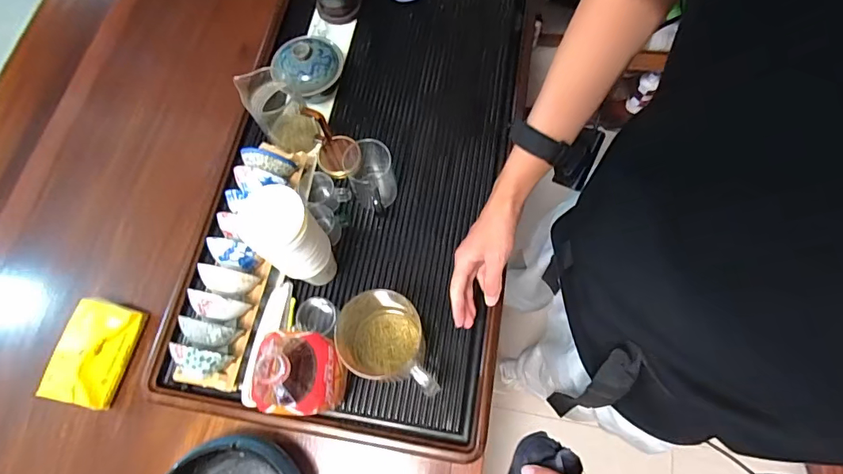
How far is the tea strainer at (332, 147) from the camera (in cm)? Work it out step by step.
Endpoints: (303, 112), (361, 159)
Real size ≈ 11.9 cm
Size in pixels = √((361 - 303)² + (159 - 112)²) = 75 px
Focal length ≈ 450 px
Depth = focal length · real size / size in pixels = 450 · 11.9 / 75 = 71.4 cm
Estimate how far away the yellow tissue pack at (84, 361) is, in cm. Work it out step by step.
Endpoints: (113, 302), (71, 404)
Real size ≈ 16.7 cm
Size in pixels = √((113 - 71)² + (404 - 302)²) = 110 px
Depth = focal length · real size / size in pixels = 450 · 16.7 / 110 = 68.3 cm
